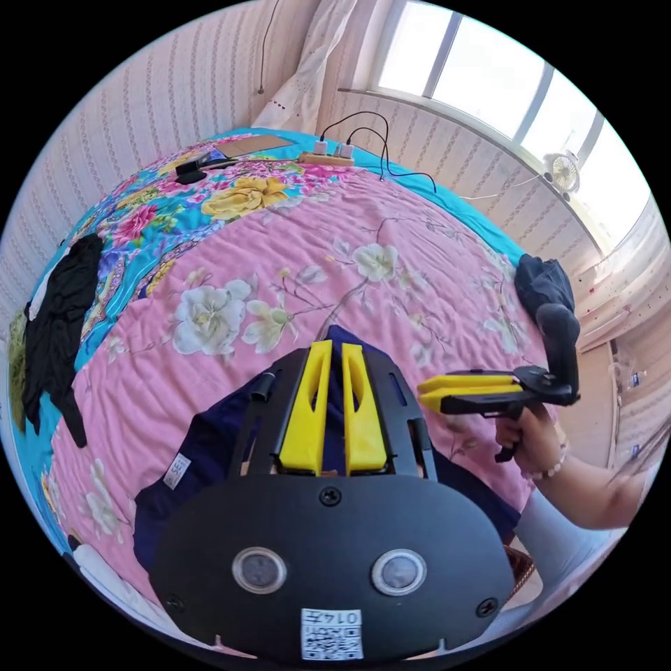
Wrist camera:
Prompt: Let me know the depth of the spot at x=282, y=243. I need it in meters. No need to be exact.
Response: Looks like 0.31 m.

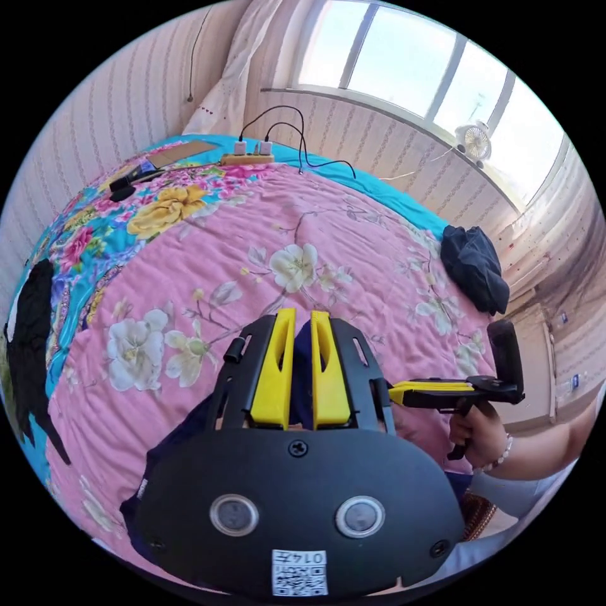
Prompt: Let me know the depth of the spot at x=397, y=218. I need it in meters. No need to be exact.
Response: Looks like 0.44 m.

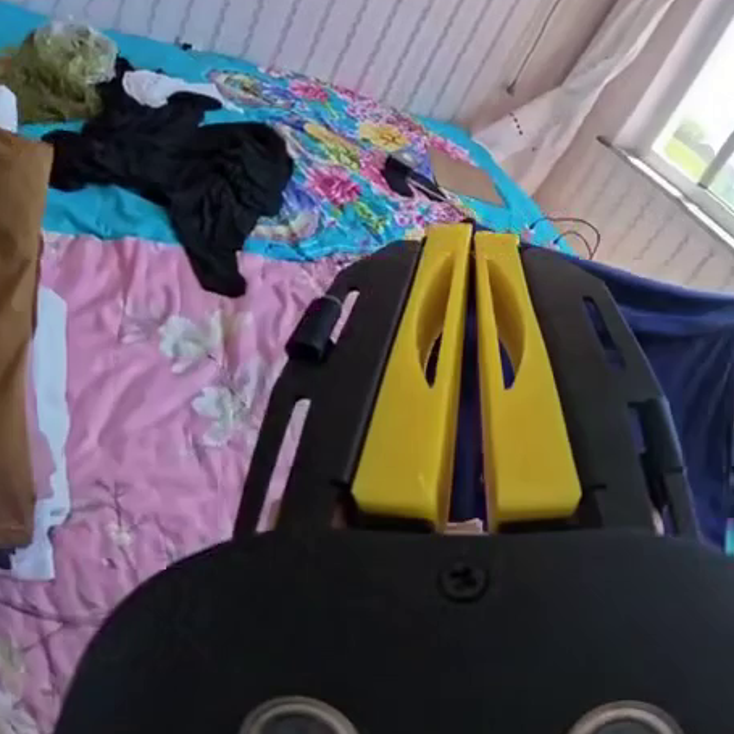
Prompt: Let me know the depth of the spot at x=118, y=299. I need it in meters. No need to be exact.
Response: Looks like 0.65 m.

